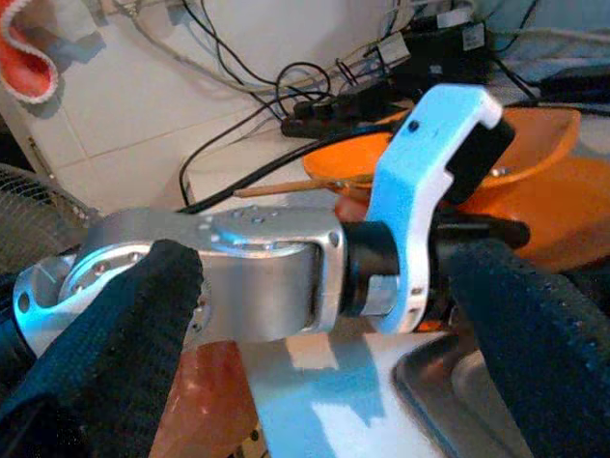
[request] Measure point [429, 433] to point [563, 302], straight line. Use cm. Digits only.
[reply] 12.5
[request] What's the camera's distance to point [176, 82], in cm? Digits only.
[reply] 70.4
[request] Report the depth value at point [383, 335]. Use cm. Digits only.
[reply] 22.3
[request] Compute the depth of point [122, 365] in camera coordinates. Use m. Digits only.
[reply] 0.064
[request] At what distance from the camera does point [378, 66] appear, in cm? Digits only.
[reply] 74.9
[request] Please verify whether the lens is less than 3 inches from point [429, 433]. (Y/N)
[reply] N
